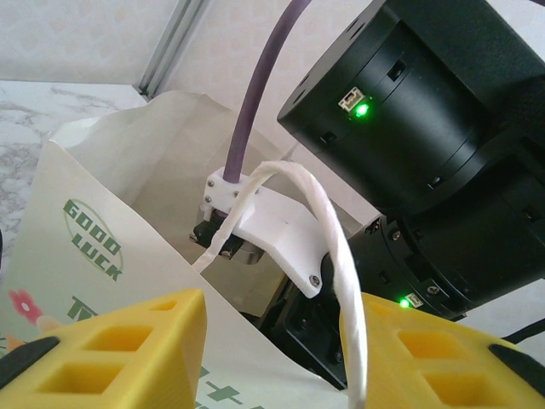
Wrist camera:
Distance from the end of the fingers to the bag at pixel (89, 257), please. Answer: About 8.7 centimetres from the bag at pixel (89, 257).
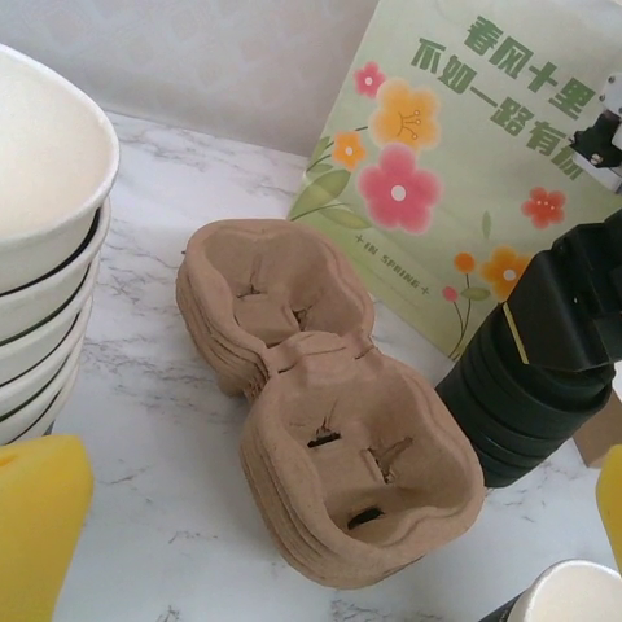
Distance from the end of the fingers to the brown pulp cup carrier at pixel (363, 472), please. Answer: About 19.3 centimetres from the brown pulp cup carrier at pixel (363, 472).
